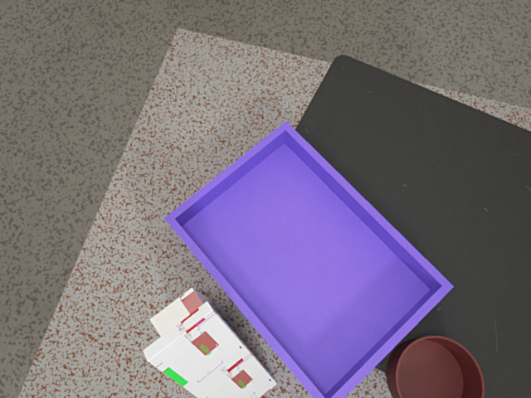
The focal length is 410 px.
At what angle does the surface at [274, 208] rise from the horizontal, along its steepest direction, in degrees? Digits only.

0

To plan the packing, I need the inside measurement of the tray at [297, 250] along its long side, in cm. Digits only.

22.3

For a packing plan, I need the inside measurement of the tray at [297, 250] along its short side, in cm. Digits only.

15.1

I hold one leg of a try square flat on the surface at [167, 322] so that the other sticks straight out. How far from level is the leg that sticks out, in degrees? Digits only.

90

